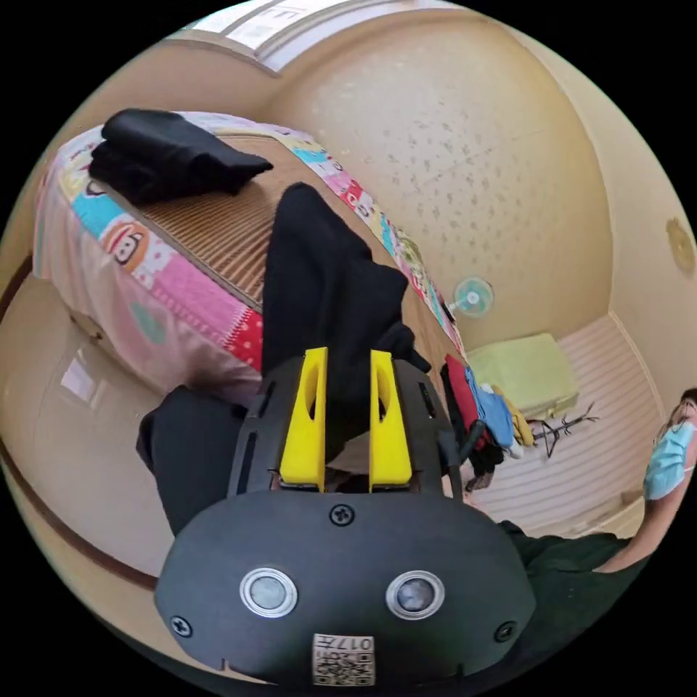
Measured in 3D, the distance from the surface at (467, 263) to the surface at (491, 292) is 0.33 m.
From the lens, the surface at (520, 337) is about 1.87 m away.
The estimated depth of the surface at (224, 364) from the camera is 0.23 m.
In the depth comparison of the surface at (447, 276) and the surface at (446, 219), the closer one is the surface at (446, 219).
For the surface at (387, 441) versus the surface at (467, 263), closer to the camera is the surface at (387, 441).
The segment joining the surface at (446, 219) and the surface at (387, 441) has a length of 1.73 m.
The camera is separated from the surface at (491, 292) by 1.35 m.
